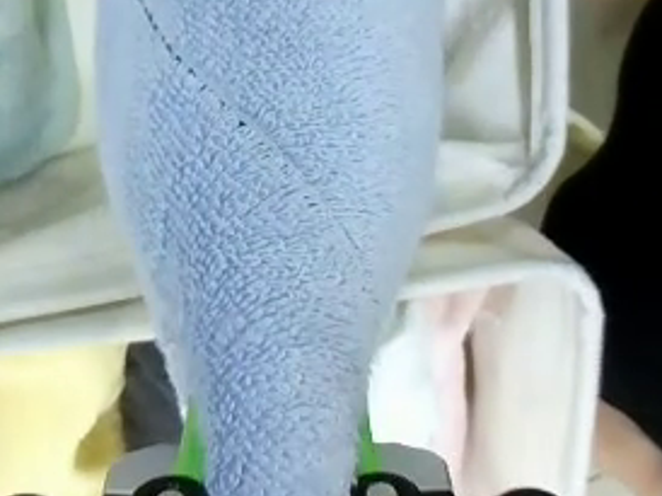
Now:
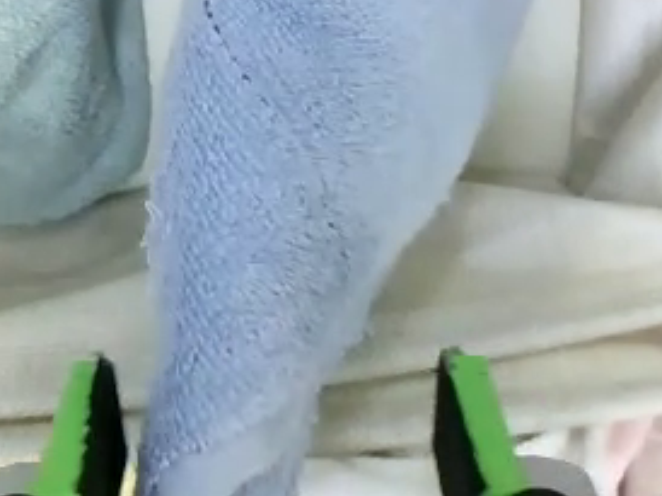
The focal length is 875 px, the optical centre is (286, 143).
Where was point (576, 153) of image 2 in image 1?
hidden
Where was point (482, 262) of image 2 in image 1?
hidden
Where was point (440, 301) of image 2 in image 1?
hidden
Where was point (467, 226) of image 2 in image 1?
hidden
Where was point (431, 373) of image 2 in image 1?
hidden
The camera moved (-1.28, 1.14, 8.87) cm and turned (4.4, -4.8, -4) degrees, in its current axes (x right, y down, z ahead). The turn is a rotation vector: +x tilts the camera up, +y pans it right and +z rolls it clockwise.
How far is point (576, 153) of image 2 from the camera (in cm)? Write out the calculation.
In image 1: hidden, so can't triangulate
Depth ≈ 31.1 cm
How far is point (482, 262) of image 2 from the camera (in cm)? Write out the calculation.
In image 1: hidden, so can't triangulate
Depth ≈ 22.7 cm
